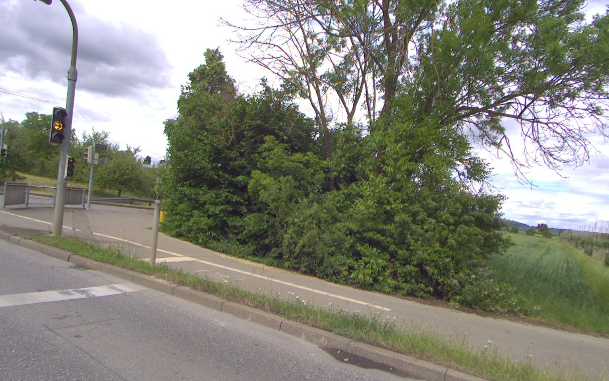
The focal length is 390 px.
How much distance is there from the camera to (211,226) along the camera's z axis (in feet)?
43.3

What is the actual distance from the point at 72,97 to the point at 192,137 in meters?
5.29

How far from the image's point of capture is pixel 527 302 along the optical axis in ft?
31.8

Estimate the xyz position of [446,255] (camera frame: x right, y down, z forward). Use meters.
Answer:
(3.52, 1.55, 9.68)

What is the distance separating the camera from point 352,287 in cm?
992

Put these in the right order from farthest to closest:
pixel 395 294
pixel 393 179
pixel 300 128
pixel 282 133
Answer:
pixel 300 128 → pixel 282 133 → pixel 393 179 → pixel 395 294

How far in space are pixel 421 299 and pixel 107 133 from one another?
51635 mm

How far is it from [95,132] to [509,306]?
5269cm

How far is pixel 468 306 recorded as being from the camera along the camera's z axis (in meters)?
9.54

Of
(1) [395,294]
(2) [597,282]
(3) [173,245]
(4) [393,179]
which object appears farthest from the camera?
(2) [597,282]

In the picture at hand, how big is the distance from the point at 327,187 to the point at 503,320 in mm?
7208

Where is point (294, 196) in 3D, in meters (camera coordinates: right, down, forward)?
(-0.29, 0.18, 11.71)

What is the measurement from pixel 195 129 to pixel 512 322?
13395 mm

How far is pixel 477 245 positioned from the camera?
1011 centimetres

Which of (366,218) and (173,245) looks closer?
(366,218)

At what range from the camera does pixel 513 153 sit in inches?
401

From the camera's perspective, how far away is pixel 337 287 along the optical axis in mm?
9641

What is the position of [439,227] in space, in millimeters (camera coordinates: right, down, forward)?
(3483, 928, 10133)

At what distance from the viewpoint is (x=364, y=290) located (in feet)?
32.0

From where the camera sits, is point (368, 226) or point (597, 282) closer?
point (368, 226)

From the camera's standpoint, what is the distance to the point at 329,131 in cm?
1471

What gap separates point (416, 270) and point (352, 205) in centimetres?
294
